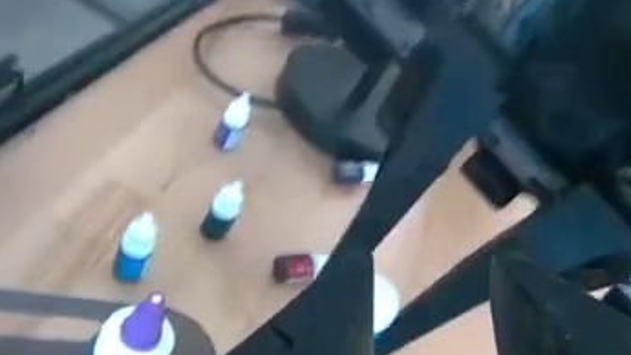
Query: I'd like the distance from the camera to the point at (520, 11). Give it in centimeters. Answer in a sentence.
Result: The z-distance from the camera to the point at (520, 11) is 19cm.
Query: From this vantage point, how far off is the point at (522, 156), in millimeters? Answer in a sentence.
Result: Seen from the camera, the point at (522, 156) lies at a depth of 198mm.
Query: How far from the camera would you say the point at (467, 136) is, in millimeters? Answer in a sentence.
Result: The estimated depth of the point at (467, 136) from the camera is 179mm.
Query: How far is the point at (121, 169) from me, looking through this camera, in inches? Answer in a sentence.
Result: The z-distance from the camera to the point at (121, 169) is 17in.
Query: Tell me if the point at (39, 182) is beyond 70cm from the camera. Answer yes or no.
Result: no
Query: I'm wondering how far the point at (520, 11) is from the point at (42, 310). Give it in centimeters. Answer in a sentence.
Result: A string stretched from the point at (42, 310) to the point at (520, 11) would measure 23cm.
